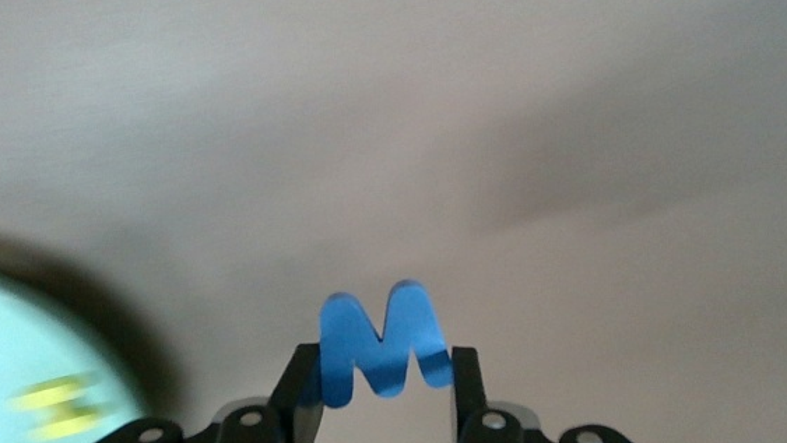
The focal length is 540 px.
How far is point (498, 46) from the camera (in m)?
0.219
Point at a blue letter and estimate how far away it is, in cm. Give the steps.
Pixel: (351, 343)
Opposite edges: (321, 353), (440, 330)
Span in the image = sqrt((440 - 321)^2 + (353 - 330)^2) = 121 px
Real span ≈ 3.3 cm
Depth = focal length * real span / span in the image = 540 * 3.3 / 121 = 14.7 cm
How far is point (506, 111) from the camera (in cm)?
22.7
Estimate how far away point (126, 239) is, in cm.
25.2
